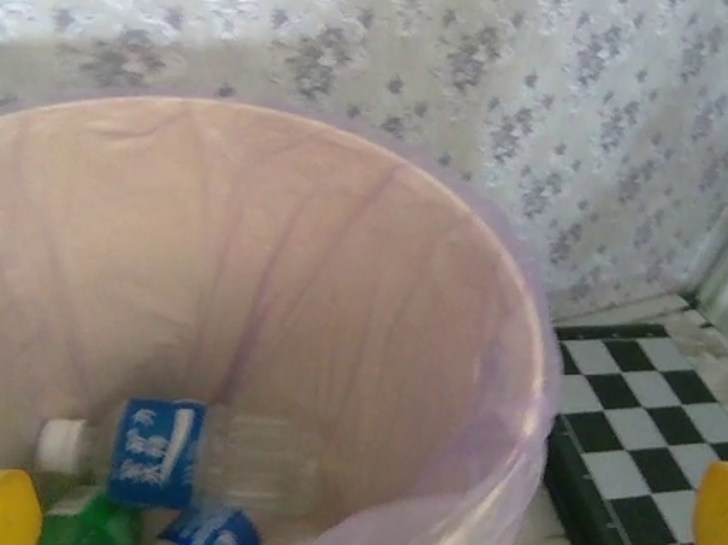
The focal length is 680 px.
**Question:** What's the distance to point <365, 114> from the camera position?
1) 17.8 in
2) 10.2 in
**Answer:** 1

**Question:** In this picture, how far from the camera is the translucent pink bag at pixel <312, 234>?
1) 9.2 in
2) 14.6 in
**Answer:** 2

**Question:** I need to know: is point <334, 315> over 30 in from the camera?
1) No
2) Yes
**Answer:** 1

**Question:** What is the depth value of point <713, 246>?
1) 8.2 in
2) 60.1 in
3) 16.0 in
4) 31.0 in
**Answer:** 4

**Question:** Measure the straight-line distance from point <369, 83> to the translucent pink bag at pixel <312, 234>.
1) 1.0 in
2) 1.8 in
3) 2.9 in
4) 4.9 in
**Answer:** 4

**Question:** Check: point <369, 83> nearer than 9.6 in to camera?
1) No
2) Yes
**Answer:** 1

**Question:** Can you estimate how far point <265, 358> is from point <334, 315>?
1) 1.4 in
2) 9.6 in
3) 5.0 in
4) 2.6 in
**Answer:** 4

